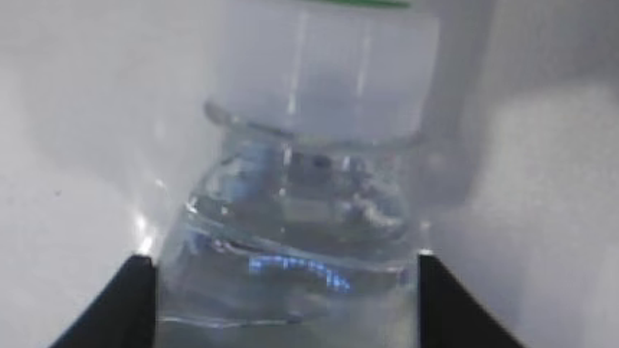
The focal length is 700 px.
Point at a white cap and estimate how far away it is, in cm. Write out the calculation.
Location: (324, 59)
Endpoints: (220, 46), (430, 85)
Apparent size = sqrt((430 - 220)^2 + (85 - 46)^2) = 214 px
Actual size: about 4.0 cm
Distance = focal length * actual size / apparent size = 700 * 4.0 / 214 = 13.1 cm
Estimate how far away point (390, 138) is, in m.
0.14
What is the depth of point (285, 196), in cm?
13.8
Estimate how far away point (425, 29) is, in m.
0.13
